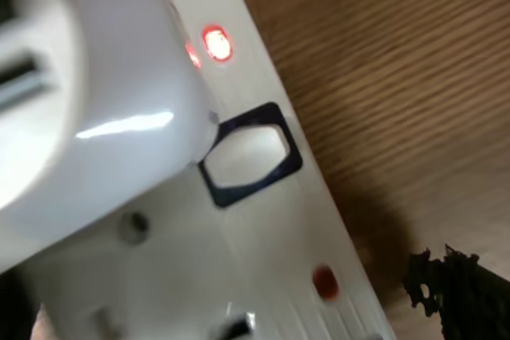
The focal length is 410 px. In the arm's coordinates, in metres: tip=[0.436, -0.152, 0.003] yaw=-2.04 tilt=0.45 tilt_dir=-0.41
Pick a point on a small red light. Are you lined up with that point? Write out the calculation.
Small red light: pixel (216, 41)
Going straight down, the gripper lands at: (239, 274)
Offset right in the picture ≈ -0.004 m
Offset up in the picture ≈ 0.051 m
Picture right, in the arm's axes = (cos(yaw), sin(yaw)) = (cos(-2.04), sin(-2.04)) = (-0.452, -0.892)
Picture up, in the arm's axes = (-sin(yaw), cos(yaw)) = (0.892, -0.452)
Move = offset right × picture right + offset up × picture up = -0.004 × (-0.452, -0.892) + 0.051 × (0.892, -0.452) = (0.047, -0.019) m
Goal = tip + move = (0.436, -0.152) + (0.047, -0.019) = (0.483, -0.171) m
Length of the move = √(0.047² + (-0.019)²) = 0.051 m
Lined up (within 0.02 m)? 0.051 ≥ 0.02, so no
